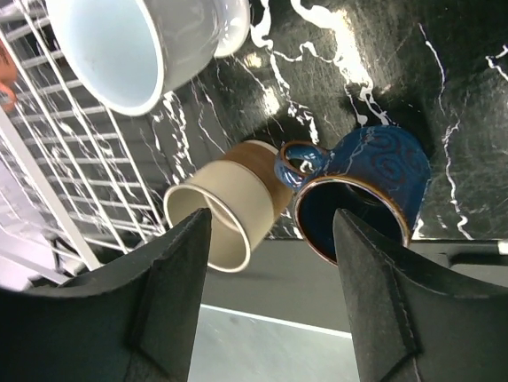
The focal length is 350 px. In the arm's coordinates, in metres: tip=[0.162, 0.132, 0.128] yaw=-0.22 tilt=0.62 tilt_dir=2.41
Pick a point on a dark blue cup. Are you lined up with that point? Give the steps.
Dark blue cup: at (379, 172)
Spot straight below the gripper: (325, 161)
Error right in the picture ≈ 0.029 m
Error up in the picture ≈ 0.003 m
Picture right, in the arm's axes = (cos(yaw), sin(yaw)) = (cos(-0.22), sin(-0.22)) = (0.976, -0.218)
Picture up, in the arm's axes = (-sin(yaw), cos(yaw)) = (0.218, 0.976)
Move = error right × picture right + error up × picture up = 0.029 × (0.976, -0.218) + 0.003 × (0.218, 0.976) = (0.029, -0.003) m
Goal = tip + move = (0.162, 0.132) + (0.029, -0.003) = (0.191, 0.129) m
Length of the move = √(0.029² + (-0.003)²) = 0.029 m
Lined up (within 0.02 m)? 0.029 ≥ 0.02, so no
